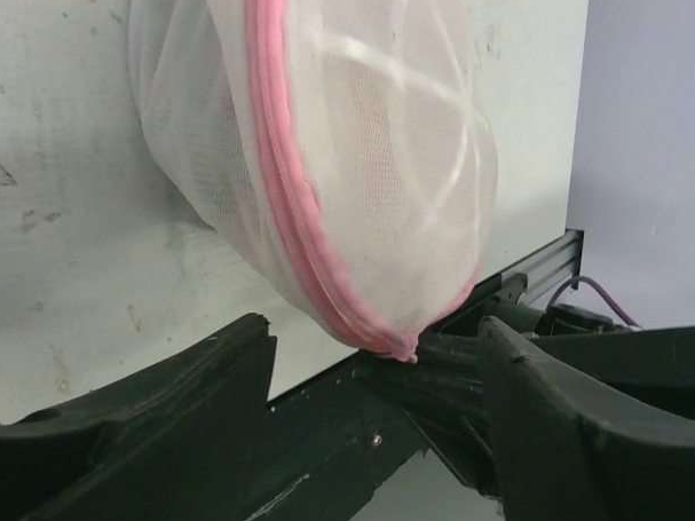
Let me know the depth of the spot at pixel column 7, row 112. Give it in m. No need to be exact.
approximately 0.18 m
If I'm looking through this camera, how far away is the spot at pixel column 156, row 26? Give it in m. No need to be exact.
approximately 0.20 m
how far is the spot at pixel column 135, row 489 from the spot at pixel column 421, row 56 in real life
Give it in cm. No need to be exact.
approximately 13 cm
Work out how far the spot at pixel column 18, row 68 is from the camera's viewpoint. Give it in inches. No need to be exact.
approximately 7 in
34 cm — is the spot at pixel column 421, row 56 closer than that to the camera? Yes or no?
yes
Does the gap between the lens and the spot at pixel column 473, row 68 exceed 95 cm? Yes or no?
no
